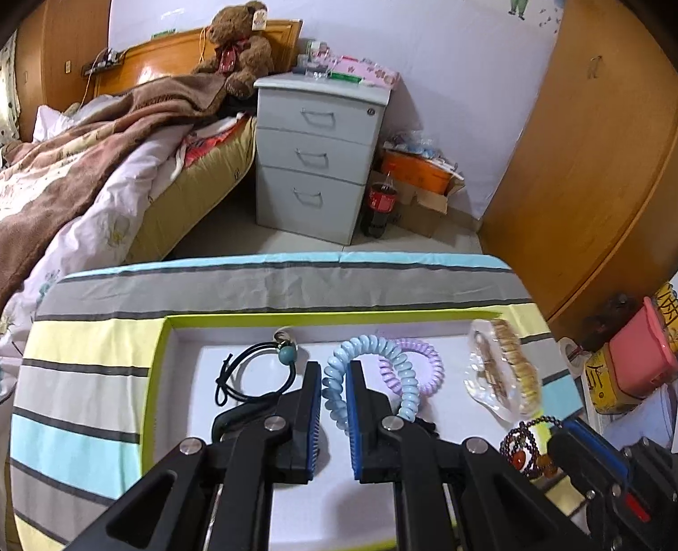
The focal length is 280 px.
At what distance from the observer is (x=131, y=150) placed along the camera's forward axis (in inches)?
17.55

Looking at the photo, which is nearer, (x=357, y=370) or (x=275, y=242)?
(x=357, y=370)

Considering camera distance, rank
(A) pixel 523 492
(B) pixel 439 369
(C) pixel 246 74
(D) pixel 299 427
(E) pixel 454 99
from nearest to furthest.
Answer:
(A) pixel 523 492
(D) pixel 299 427
(B) pixel 439 369
(C) pixel 246 74
(E) pixel 454 99

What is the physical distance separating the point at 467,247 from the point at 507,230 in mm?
270

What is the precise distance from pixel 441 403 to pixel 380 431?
0.140 m

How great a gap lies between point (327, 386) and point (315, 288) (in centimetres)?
12.8

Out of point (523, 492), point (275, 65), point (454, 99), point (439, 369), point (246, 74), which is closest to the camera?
point (523, 492)

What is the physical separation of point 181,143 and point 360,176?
0.556 meters

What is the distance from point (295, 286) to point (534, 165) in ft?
3.524

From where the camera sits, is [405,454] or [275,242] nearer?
[405,454]

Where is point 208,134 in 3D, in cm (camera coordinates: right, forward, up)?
(-38.8, 68.9, 43.5)

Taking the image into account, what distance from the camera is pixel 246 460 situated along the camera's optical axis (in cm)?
5.7

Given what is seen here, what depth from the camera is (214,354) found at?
18.0cm

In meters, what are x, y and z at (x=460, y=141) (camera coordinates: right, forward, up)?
(0.555, 1.072, 0.626)

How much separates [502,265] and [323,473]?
1.075ft

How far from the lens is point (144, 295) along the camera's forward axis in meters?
0.201

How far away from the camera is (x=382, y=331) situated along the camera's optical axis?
0.207 m

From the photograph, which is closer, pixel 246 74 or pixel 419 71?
pixel 246 74

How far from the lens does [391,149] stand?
103.1 cm

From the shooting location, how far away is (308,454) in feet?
0.217

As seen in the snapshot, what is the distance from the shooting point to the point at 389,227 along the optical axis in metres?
1.186

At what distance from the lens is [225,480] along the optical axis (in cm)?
4.9

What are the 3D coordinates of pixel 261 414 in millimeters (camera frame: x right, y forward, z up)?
(-46, 145, -83)
